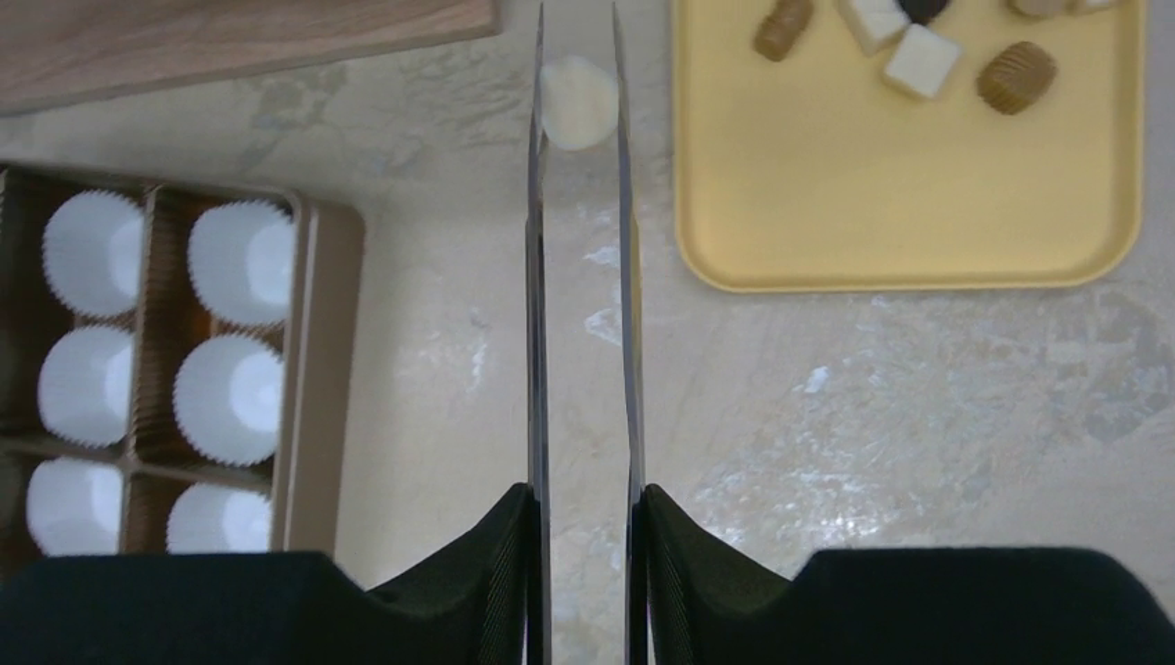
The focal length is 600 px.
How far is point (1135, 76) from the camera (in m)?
0.282
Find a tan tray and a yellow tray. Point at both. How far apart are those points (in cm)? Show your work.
Tan tray: pixel (161, 464), depth: about 32.9 cm
Yellow tray: pixel (858, 187), depth: about 31.3 cm
Difference across the image: about 40.6 cm
Depth difference = 32.9 - 31.3 = 1.6 cm
Total distance = sqrt(difference across the image^2 + depth difference^2) = sqrt(40.6^2 + 1.6^2) = 40.6 cm
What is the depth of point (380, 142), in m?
0.351
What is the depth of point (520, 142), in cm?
33.9
